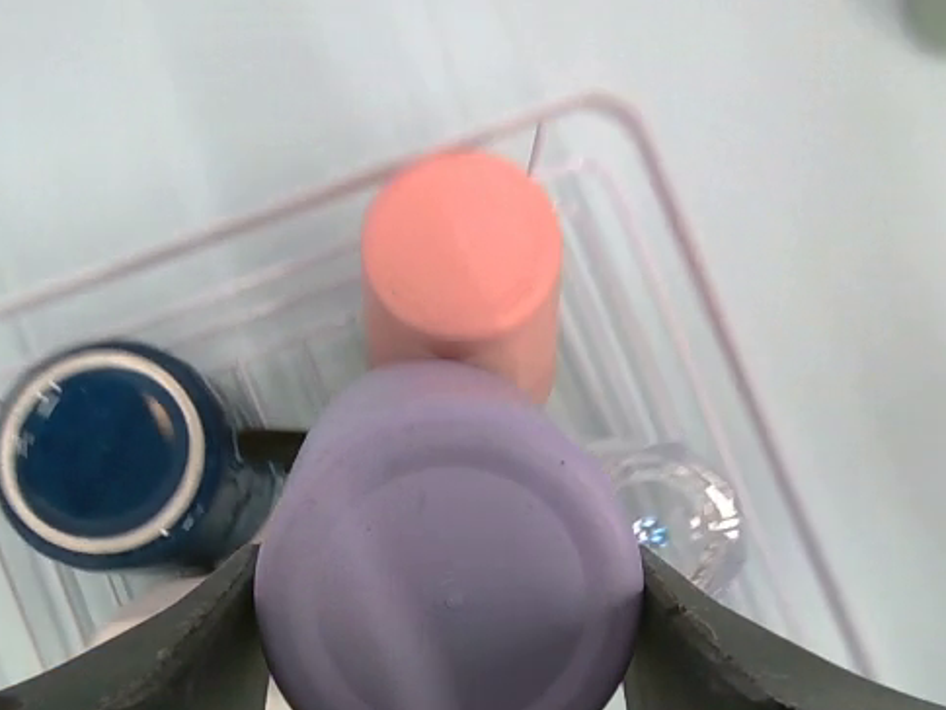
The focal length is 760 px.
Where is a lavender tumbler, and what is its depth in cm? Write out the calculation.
Location: (447, 578)
Endpoints: (283, 497), (625, 668)
Size in the image = √((625 − 283)² + (668 − 497)²) = 382 px
True size ≈ 6.0 cm
Depth = focal length × true size ÷ size in the image = 760 × 6.0 ÷ 382 = 11.9 cm
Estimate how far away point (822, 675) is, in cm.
8.3
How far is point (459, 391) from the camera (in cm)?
12.0
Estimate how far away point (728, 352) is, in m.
0.39
